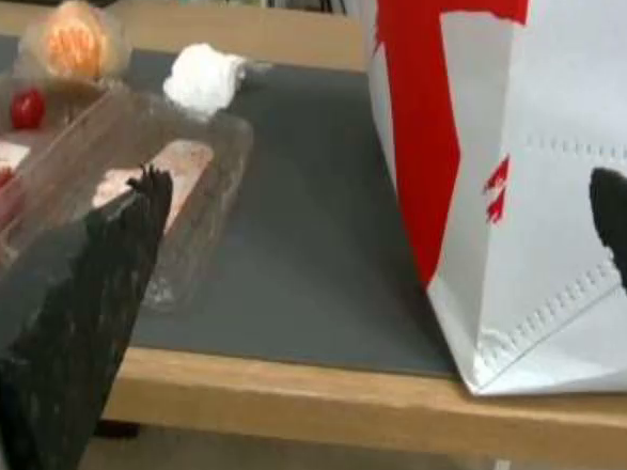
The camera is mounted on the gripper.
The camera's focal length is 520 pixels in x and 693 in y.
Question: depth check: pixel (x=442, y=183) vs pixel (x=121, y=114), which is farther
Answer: Pixel (x=121, y=114).

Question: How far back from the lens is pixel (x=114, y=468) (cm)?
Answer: 119.4 cm.

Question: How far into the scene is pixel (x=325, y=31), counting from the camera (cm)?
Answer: 74.5 cm.

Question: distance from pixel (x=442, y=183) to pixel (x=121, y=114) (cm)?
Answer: 29.8 cm.

